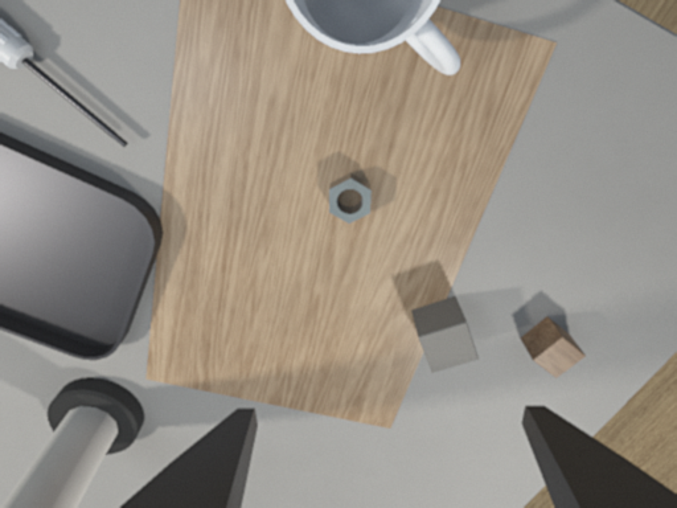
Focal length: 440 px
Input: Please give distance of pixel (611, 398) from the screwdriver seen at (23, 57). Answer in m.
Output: Approximately 0.586 m.
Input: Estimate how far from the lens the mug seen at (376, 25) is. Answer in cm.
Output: The depth is 30.1 cm.
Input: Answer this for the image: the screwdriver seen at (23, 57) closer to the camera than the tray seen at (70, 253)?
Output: yes
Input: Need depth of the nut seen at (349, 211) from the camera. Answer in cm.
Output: 35.3 cm, roughly.
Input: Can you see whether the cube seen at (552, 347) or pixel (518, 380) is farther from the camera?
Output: Pixel (518, 380) is further away.
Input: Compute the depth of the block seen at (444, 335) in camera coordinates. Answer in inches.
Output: Close to 14.4 in.
